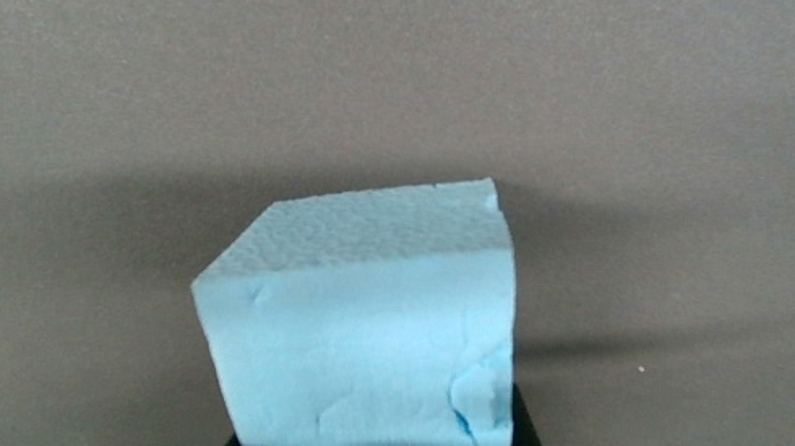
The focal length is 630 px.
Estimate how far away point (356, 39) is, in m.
0.157
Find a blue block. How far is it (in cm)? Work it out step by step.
Location: (357, 312)
Edges: (222, 389), (511, 361)
Apparent size = sqrt((511 - 222)^2 + (389 - 361)^2) = 290 px
Actual size ≈ 5.3 cm
Depth = focal length * actual size / apparent size = 630 * 5.3 / 290 = 11.5 cm
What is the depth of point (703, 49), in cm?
15.3
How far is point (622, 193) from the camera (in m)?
0.163
